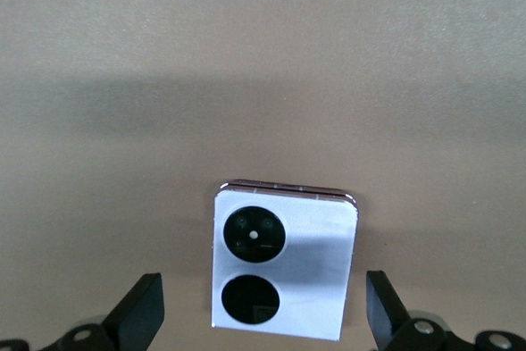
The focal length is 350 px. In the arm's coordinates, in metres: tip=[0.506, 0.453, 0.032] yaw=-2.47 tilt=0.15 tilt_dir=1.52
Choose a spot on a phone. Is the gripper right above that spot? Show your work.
Phone: at (283, 263)
Where the gripper would land: (269, 262)
Gap right in the picture ~ 0.007 m
Gap up in the picture ~ -0.001 m
Picture right, in the arm's axes = (cos(yaw), sin(yaw)) = (cos(-2.47), sin(-2.47)) = (-0.783, -0.622)
Picture up, in the arm's axes = (-sin(yaw), cos(yaw)) = (0.622, -0.783)
Move = gap right * picture right + gap up * picture up = 0.007 * (-0.783, -0.622) + (-0.001) * (0.622, -0.783) = (-0.006, -0.004) m
Target = tip + move = (0.506, 0.453) + (-0.006, -0.004) = (0.500, 0.449) m
Length of the move = sqrt((-0.006)**2 + (-0.004)**2) = 0.007 m
Lined up (within 0.02 m)? 0.007 < 0.02, so yes
